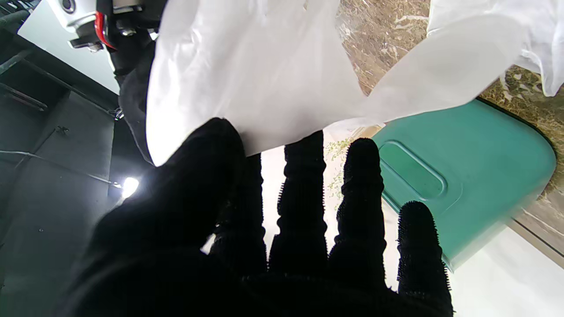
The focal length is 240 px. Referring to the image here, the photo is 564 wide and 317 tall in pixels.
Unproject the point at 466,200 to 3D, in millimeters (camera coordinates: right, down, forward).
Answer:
(170, 35, 224)

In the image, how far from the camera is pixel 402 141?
0.267 metres

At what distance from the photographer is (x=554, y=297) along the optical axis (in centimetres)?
39.8

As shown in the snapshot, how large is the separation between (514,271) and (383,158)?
42.4cm

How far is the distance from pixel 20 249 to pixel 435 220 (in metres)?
2.762

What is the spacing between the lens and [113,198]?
2.395 metres

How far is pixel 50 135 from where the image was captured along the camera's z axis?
244.6 centimetres

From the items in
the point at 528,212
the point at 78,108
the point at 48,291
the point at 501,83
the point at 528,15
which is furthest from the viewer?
the point at 78,108

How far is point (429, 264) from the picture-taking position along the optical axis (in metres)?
0.108

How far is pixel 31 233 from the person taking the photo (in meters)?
1.905

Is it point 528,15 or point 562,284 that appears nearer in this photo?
point 528,15

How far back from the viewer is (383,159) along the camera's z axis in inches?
10.60

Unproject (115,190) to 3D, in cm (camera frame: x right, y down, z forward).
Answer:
(-174.8, 29.2, 246.1)

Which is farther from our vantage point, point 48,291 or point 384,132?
point 48,291

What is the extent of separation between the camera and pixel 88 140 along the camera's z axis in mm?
2645

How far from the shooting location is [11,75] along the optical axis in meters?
2.610

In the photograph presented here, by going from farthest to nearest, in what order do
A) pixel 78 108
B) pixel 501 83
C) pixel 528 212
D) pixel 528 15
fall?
pixel 78 108, pixel 528 212, pixel 501 83, pixel 528 15

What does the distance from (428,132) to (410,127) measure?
20mm

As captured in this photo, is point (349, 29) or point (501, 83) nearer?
point (501, 83)

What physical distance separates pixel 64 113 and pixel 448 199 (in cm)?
365.2

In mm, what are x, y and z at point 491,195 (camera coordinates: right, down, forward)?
(193, 31, 223)

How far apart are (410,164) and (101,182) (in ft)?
9.735

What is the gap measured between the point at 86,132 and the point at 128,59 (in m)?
3.297
